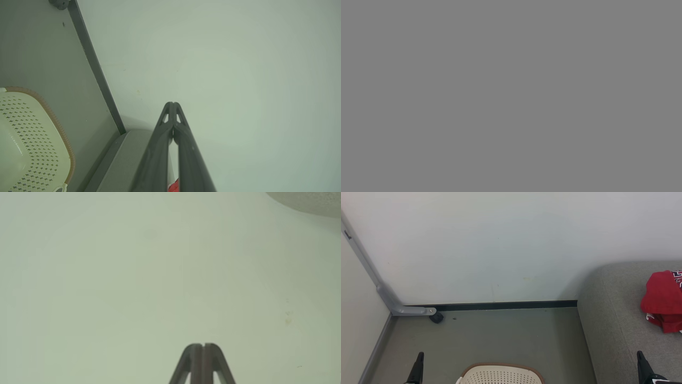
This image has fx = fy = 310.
**From this vantage point, how far off is the spot at pixel (x=19, y=299)?**
The spot at pixel (x=19, y=299) sits 61.1 centimetres from the camera.

**How far does the spot at pixel (x=216, y=309) lie from the point of view of this shot?**
The spot at pixel (x=216, y=309) appears at a camera distance of 64.0 centimetres.

**How much distance separates the camera from the spot at pixel (x=129, y=378)?**
From the lens, the spot at pixel (x=129, y=378) is about 67.6 centimetres away.

**Looking at this photo, what's the depth of the spot at pixel (x=132, y=321)?**
From the lens, the spot at pixel (x=132, y=321) is about 63.9 centimetres away.

